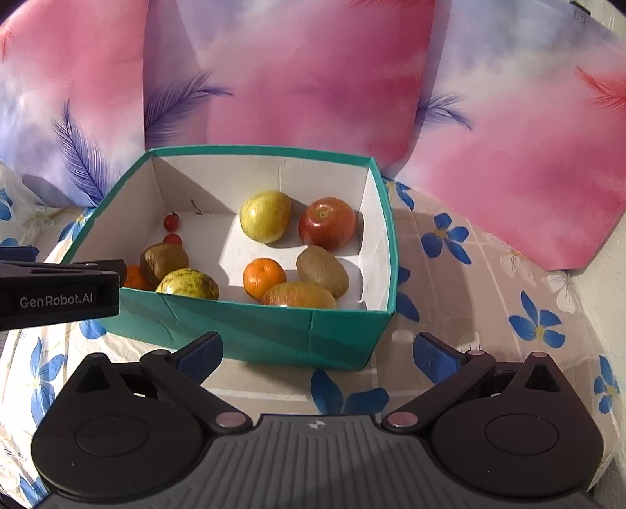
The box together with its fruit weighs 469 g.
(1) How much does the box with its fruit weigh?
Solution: The box with its fruit weighs 469 g.
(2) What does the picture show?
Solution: A black gripper is in front of a teal-edged box with a white inside, holding assorted fruit on a cloth with blue flowers.
(3) Is it the speckled yellow fruit at (188, 287) or the floral sheet at (489, 282) that's closer to the camera?
Solution: The speckled yellow fruit.
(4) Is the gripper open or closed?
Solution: It is open.
